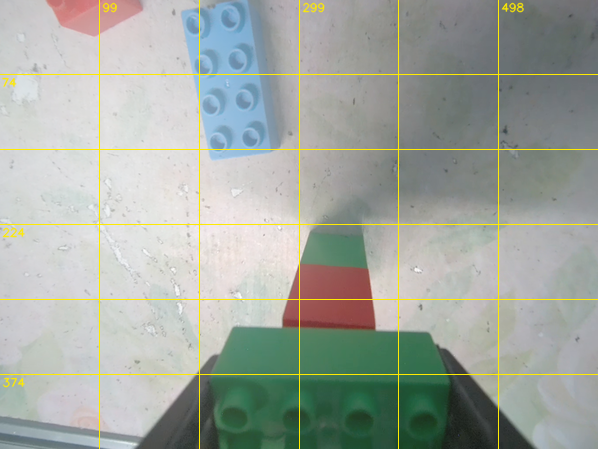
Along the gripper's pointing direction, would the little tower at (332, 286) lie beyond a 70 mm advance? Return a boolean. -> false
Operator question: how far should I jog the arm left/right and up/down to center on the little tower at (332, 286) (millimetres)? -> right by 4 mm and up by 0 mm
